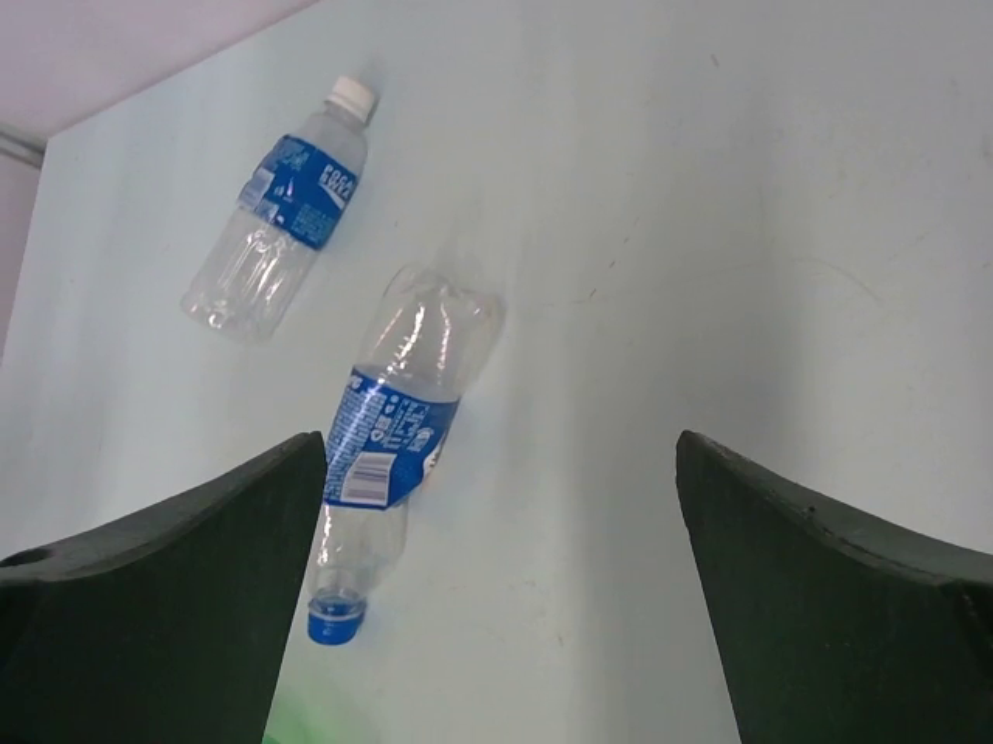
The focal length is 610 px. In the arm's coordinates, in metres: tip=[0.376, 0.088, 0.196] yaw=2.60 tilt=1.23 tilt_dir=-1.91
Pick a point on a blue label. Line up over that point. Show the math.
Blue label: pixel (301, 189)
Going straight down, the gripper lands at: (684, 498)
Gap right in the picture ≈ -0.234 m
Gap up in the picture ≈ 0.221 m
Picture right, in the arm's axes = (cos(yaw), sin(yaw)) = (cos(2.60), sin(2.60)) = (-0.857, 0.516)
Picture up, in the arm's axes = (-sin(yaw), cos(yaw)) = (-0.516, -0.857)
Move = gap right * picture right + gap up * picture up = -0.234 * (-0.857, 0.516) + 0.221 * (-0.516, -0.857) = (0.087, -0.310) m
New position = tip + move = (0.376, 0.088) + (0.087, -0.310) = (0.463, -0.222) m
Distance to move = sqrt(0.087^2 + (-0.310)^2) = 0.322 m
Lined up already (within 0.02 m)? 0.322 >= 0.02, so no
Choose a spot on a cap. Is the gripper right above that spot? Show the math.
Cap: pixel (349, 93)
Going straight down, the gripper lands at: (684, 498)
Gap right in the picture ≈ -0.205 m
Gap up in the picture ≈ 0.298 m
Picture right, in the arm's axes = (cos(yaw), sin(yaw)) = (cos(2.60), sin(2.60)) = (-0.857, 0.516)
Picture up, in the arm's axes = (-sin(yaw), cos(yaw)) = (-0.516, -0.857)
Move = gap right * picture right + gap up * picture up = -0.205 * (-0.857, 0.516) + 0.298 * (-0.516, -0.857) = (0.022, -0.361) m
New position = tip + move = (0.376, 0.088) + (0.022, -0.361) = (0.398, -0.273) m
Distance to move = sqrt(0.022^2 + (-0.361)^2) = 0.362 m
Lined up (within 0.02 m)? 0.362 >= 0.02, so no
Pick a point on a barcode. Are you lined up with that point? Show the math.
Barcode: pixel (366, 481)
Going straight down, the gripper lands at: (684, 498)
Gap right in the picture ≈ -0.163 m
Gap up in the picture ≈ 0.014 m
Picture right, in the arm's axes = (cos(yaw), sin(yaw)) = (cos(2.60), sin(2.60)) = (-0.857, 0.516)
Picture up, in the arm's axes = (-sin(yaw), cos(yaw)) = (-0.516, -0.857)
Move = gap right * picture right + gap up * picture up = -0.163 * (-0.857, 0.516) + 0.014 * (-0.516, -0.857) = (0.132, -0.096) m
New position = tip + move = (0.376, 0.088) + (0.132, -0.096) = (0.508, -0.008) m
Distance to move = sqrt(0.132^2 + (-0.096)^2) = 0.163 m
Lined up (within 0.02 m)? 0.163 >= 0.02, so no
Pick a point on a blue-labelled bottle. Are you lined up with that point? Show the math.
Blue-labelled bottle: pixel (432, 334)
Going straight down, the gripper lands at: (684, 498)
Gap right in the picture ≈ -0.113 m
Gap up in the picture ≈ 0.089 m
Picture right, in the arm's axes = (cos(yaw), sin(yaw)) = (cos(2.60), sin(2.60)) = (-0.857, 0.516)
Picture up, in the arm's axes = (-sin(yaw), cos(yaw)) = (-0.516, -0.857)
Move = gap right * picture right + gap up * picture up = -0.113 * (-0.857, 0.516) + 0.089 * (-0.516, -0.857) = (0.051, -0.135) m
New position = tip + move = (0.376, 0.088) + (0.051, -0.135) = (0.427, -0.047) m
Distance to move = sqrt(0.051^2 + (-0.135)^2) = 0.144 m
Lined up (within 0.02 m)? 0.144 >= 0.02, so no
